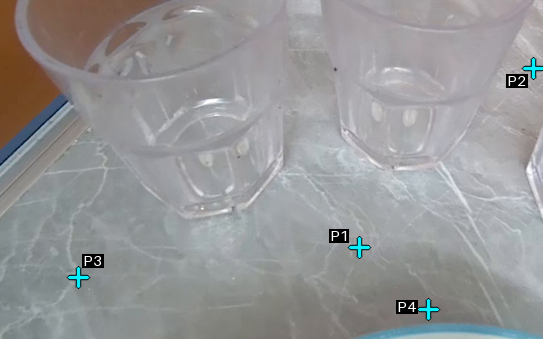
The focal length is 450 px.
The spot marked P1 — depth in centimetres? 19 cm from the camera.
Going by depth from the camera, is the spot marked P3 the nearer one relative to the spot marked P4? No.
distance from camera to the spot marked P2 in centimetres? 23 cm.
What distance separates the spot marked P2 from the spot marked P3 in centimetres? Looks like 25 cm.
